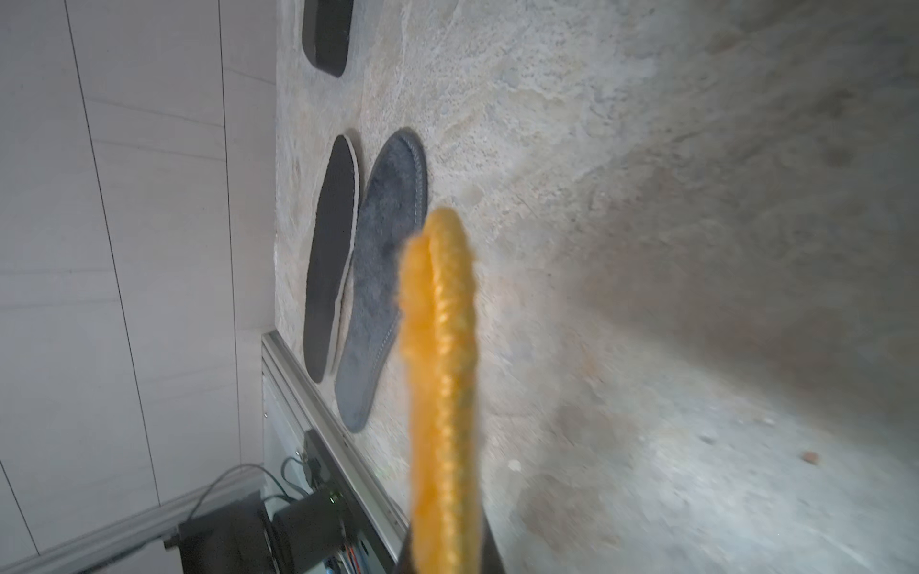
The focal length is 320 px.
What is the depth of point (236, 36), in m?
0.397
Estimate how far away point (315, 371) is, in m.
0.369
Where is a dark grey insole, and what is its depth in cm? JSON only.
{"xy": [394, 210], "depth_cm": 23.3}
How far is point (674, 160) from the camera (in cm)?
11.7
